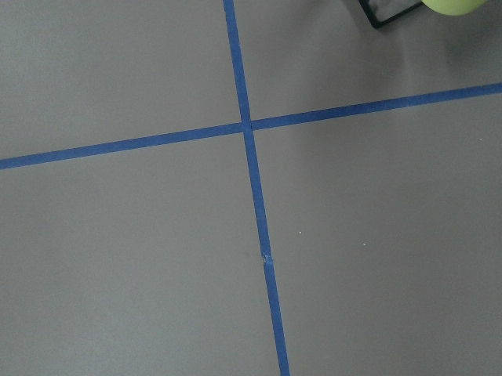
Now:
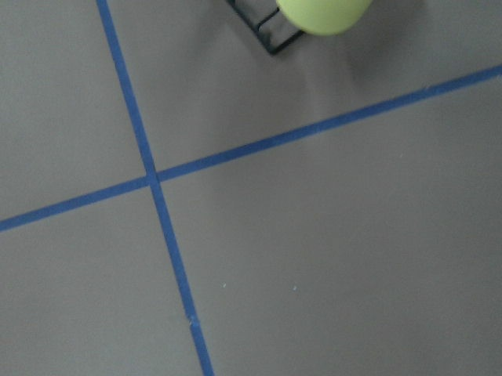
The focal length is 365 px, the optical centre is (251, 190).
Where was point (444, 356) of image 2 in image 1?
[455, 362]
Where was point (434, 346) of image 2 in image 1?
[448, 352]
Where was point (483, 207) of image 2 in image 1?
out of view
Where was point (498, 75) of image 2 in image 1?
out of view
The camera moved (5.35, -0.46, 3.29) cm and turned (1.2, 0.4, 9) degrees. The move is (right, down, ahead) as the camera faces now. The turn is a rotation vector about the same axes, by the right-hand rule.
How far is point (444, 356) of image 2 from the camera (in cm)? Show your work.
Same point in image 1: (455, 362)
Lens distortion: small
Without the rotation = (455, 362) rotated by (-1.2, -0.4, -9) degrees = (479, 336)
Parallax in x = 479 − 444 = 35 px
Pixels from centre = 479 − 251 = 228 px
Depth = (focal length × move right − pixels from centre × move ahead) ÷ parallax = (365 × 5.35 − 228 × 3.29) ÷ 35 = (1952.75 − 750.12) ÷ 35 = 1202.63 ÷ 35 = 34.4 cm
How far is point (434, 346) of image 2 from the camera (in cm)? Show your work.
Same point in image 1: (448, 352)
Lens distortion: small
Without the rotation = (448, 352) rotated by (-1.2, -0.4, -9) degrees = (470, 328)
Parallax in x = 470 − 434 = 36 px
Pixels from centre = 470 − 251 = 219 px
Depth = (focal length × move right − pixels from centre × move ahead) ÷ parallax = (365 × 5.35 − 219 × 3.29) ÷ 36 = (1952.75 − 720.51) ÷ 36 = 1232.24 ÷ 36 = 34.2 cm
